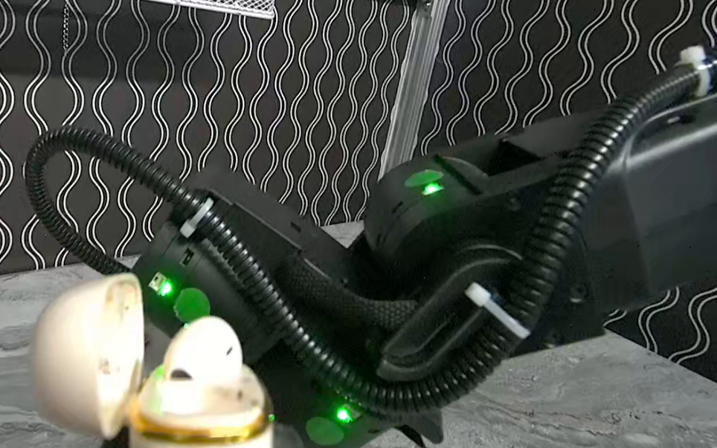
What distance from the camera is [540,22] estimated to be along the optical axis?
846 mm

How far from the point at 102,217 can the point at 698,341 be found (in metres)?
0.766

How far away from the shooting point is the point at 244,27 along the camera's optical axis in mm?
678

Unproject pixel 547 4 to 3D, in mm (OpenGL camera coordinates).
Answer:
(266, 312, -837)

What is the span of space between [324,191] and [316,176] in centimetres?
3.9

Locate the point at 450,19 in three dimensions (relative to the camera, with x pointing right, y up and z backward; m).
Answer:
(0.150, 0.342, -0.943)

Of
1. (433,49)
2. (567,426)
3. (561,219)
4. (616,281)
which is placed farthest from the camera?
(433,49)

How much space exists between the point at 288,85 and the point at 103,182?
327 mm

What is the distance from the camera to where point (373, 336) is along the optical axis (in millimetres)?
192

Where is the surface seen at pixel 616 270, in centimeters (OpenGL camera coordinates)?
(8.0, -1.3, -20.1)

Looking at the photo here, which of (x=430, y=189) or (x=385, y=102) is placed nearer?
(x=430, y=189)

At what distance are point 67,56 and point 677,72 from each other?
1.785ft

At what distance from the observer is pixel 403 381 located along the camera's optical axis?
189 mm

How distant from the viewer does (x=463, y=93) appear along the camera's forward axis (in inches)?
36.98

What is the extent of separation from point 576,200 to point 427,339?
0.203 feet

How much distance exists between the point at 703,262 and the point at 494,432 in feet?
1.127

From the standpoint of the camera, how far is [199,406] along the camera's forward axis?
72mm

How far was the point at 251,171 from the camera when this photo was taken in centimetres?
77.1

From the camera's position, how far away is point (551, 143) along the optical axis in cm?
20.9

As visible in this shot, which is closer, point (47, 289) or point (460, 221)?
point (460, 221)

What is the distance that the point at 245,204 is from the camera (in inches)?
7.48

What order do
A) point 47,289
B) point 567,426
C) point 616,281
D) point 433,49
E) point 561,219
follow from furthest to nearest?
1. point 433,49
2. point 567,426
3. point 47,289
4. point 616,281
5. point 561,219

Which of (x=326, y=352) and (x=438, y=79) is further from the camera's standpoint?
(x=438, y=79)
